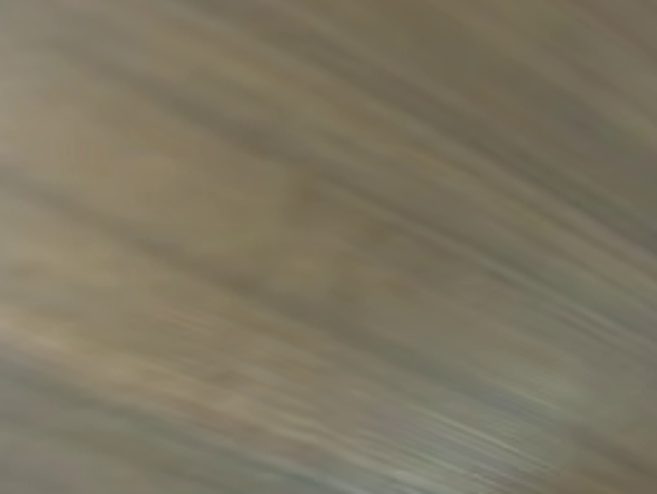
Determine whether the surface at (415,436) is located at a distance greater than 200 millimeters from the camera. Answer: yes
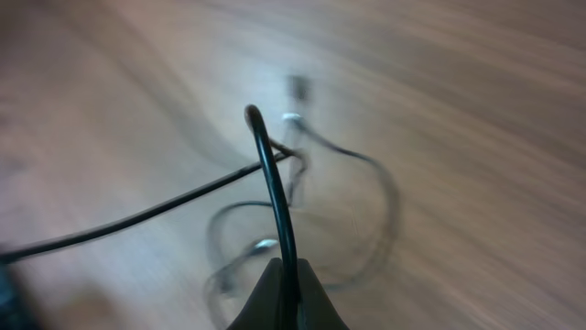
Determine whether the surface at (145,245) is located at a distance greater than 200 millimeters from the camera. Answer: yes
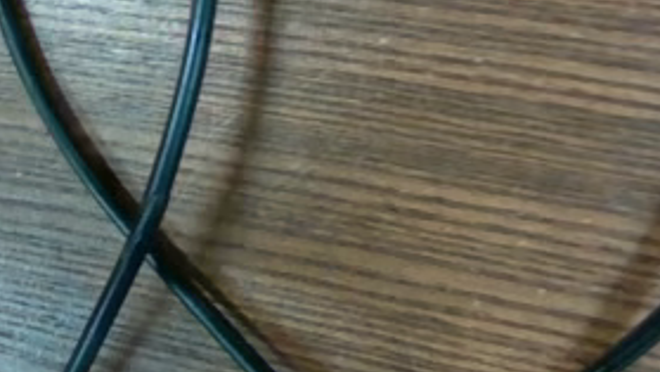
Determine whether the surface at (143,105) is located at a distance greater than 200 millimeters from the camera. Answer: no
